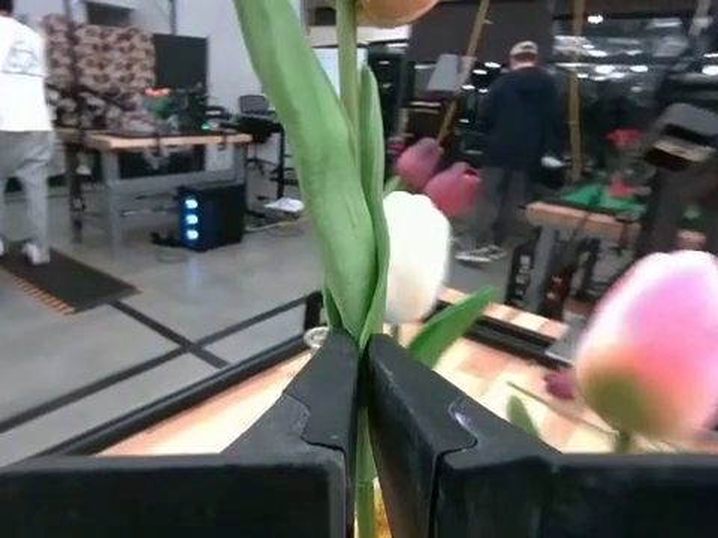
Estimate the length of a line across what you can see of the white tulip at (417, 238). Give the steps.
Real size ~ 4.6 cm
Edge pixels: (416, 194), (419, 319)
Size in pixels = sqrt((419 - 416)**2 + (319 - 194)**2) = 125 px
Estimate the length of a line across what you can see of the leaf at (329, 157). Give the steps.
Real size ~ 1.3 cm
Edge pixels: (296, 168), (353, 150)
Size in pixels = sqrt((353 - 296)**2 + (168 - 150)**2) = 60 px
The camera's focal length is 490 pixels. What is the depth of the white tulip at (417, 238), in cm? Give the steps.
Distance = focal length * real size / size in pixels = 490 * 4.6 / 125 = 18.0 cm
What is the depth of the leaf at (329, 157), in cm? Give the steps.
Distance = focal length * real size / size in pixels = 490 * 1.3 / 60 = 10.6 cm
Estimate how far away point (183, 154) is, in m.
3.885
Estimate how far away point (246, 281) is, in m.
3.284
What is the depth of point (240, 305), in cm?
290.9
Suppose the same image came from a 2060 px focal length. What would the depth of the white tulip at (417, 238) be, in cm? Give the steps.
Distance = focal length * real size / size in pixels = 2060 * 4.6 / 125 = 75.8 cm
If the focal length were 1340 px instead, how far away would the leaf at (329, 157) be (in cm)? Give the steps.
Distance = focal length * real size / size in pixels = 1340 * 1.3 / 60 = 29.0 cm
